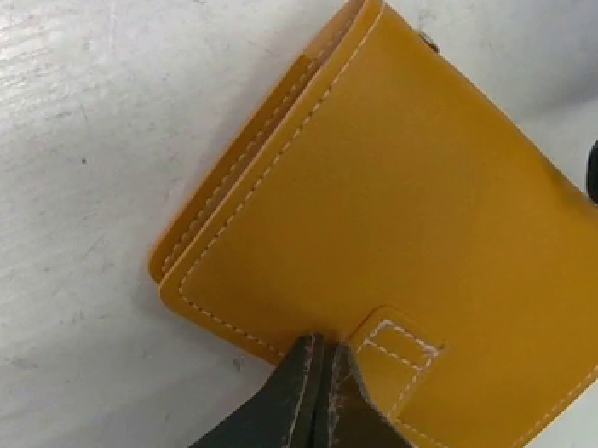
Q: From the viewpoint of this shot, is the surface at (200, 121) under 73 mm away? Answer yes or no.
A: No.
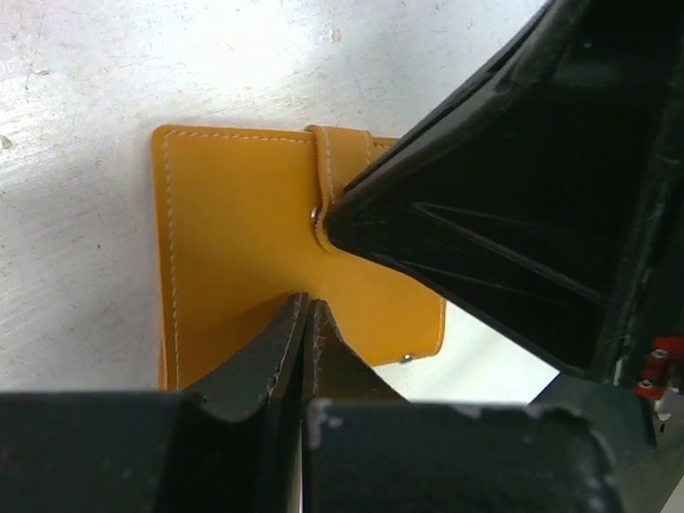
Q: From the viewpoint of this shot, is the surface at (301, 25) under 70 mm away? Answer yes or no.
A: No.
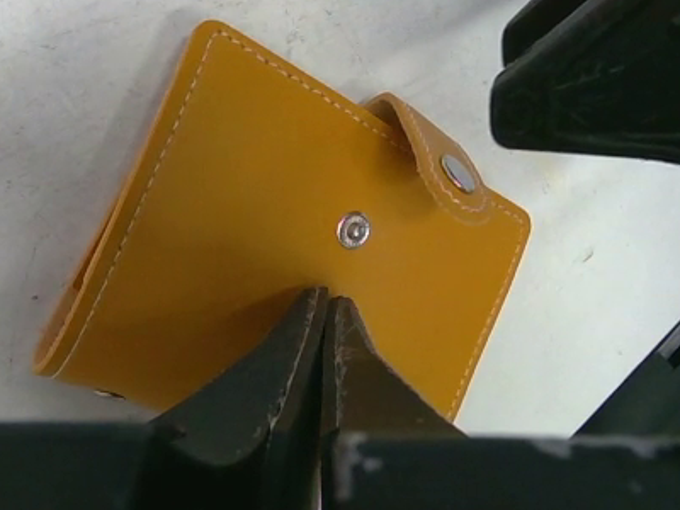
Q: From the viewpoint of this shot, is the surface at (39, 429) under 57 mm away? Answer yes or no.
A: Yes.
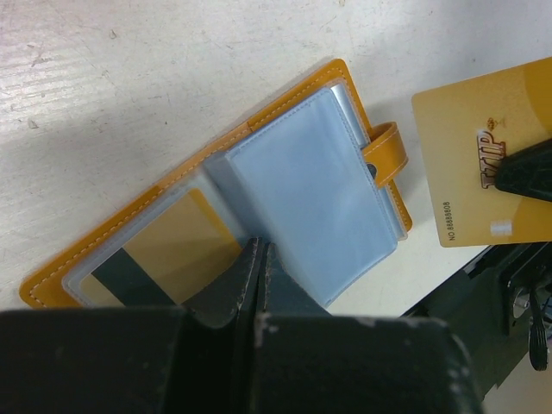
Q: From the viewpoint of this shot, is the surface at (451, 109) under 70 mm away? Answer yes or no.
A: No.
